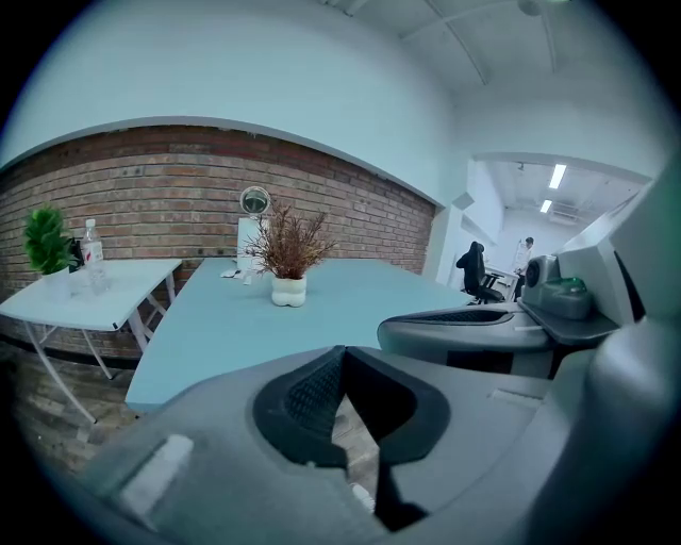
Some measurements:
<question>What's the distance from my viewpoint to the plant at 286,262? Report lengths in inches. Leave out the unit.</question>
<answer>14.3</answer>
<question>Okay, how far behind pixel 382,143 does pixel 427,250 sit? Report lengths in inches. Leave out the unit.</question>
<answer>35.4</answer>
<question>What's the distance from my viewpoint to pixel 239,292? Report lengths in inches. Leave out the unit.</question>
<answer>16.9</answer>
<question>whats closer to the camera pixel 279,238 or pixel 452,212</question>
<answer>pixel 279,238</answer>
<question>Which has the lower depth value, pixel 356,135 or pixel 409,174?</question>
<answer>pixel 356,135</answer>
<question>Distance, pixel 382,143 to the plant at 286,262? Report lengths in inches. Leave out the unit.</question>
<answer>42.4</answer>
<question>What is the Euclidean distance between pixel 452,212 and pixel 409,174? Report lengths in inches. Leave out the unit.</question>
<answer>34.9</answer>
